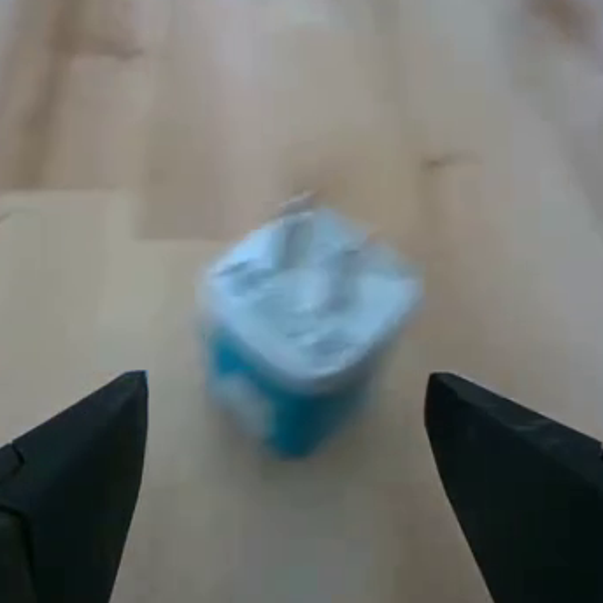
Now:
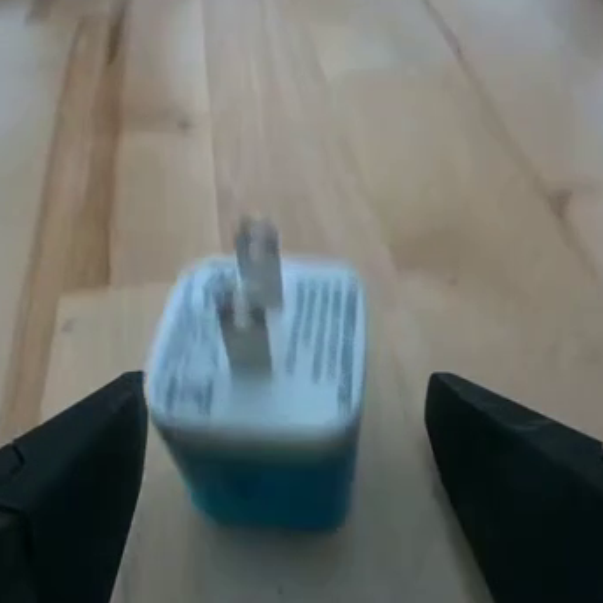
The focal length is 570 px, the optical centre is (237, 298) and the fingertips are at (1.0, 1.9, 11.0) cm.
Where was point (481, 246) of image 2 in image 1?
[358, 193]
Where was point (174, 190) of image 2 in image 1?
[112, 111]
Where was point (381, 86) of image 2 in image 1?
[312, 41]
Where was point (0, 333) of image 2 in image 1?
out of view
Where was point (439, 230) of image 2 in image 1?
[327, 174]
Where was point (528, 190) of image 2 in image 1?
[409, 152]
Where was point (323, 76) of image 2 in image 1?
[262, 24]
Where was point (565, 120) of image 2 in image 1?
[459, 97]
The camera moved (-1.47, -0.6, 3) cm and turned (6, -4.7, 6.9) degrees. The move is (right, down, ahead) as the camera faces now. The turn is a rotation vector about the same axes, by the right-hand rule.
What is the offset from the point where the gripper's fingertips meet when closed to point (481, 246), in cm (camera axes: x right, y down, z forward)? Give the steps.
In image 1: (358, 193)
Lens distortion: small
With the camera's turn undone = (358, 193) rotated by (-6, 4.7, -6.9) degrees = (395, 236)
Disparity in x = 395 - 481 = -86 px
Pixels from centre = 395 - 237 = 158 px
Depth = (focal length × move right - pixels from centre × move ahead) / disparity = (570 × (-1.47) - 158 × 3) / (-86) = (-837.9 - 474) / (-86) = -1311.9 / (-86) = 15.3 cm
Right of the camera = (x - centre x) × depth / focal length = (481 - 237) × 15.3 / 570 = 6.5 cm
Down from the camera = (y - centre y) × depth / focal length = (246 - 298) × 15.3 / 570 = -1.4 cm
From the fingertips = (right, down, depth) - fingertips = (6.5, -1.4, 15.3) - (1.0, 1.9, 11.0) = (5.5, -3.3, 4.3) cm
Would closing now pinch that exact spot? no
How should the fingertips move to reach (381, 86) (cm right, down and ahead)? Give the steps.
In image 1: (312, 41)
Lens distortion: small
With the camera's turn undone = (312, 41) rotated by (-6, 4.7, -6.9) degrees = (329, 98)
Disparity in x = 329 - 381 = -52 px
Pixels from centre = 329 - 237 = 92 px
Depth = (focal length × move right - pixels from centre × move ahead) / disparity = (570 × (-1.47) - 92 × 3) / (-52) = (-837.9 - 276) / (-52) = -1113.9 / (-52) = 21.4 cm
Right of the camera = (x - centre x) × depth / focal length = (381 - 237) × 21.4 / 570 = 5.4 cm
Down from the camera = (y - centre y) × depth / focal length = (86 - 298) × 21.4 / 570 = -8.0 cm
From the fingertips = (right, down, depth) - fingertips = (5.4, -8.0, 21.4) - (1.0, 1.9, 11.0) = (4.4, -9.9, 10.4) cm
Would closing now pinch that exact spot? no
